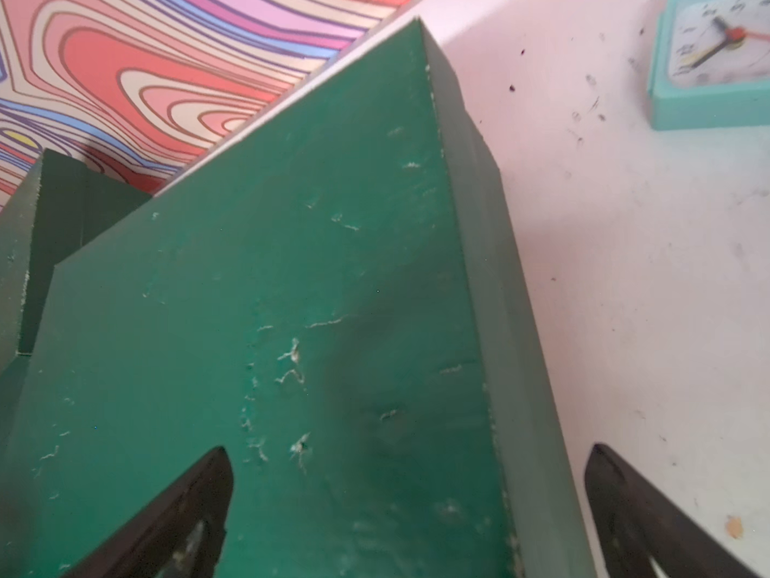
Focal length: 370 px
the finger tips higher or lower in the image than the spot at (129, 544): higher
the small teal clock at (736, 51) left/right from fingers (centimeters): right: 14.9
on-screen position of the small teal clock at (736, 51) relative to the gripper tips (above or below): above
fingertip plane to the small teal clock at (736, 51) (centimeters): 13.0
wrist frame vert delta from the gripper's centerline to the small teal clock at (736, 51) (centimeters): up: 9.2
